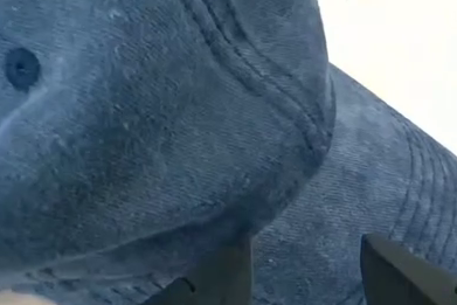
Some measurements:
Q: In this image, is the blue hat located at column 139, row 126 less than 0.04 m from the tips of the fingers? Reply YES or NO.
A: NO
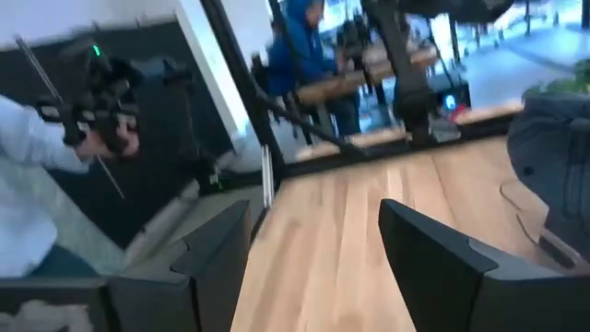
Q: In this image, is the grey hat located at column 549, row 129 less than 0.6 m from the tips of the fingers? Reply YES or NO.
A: YES
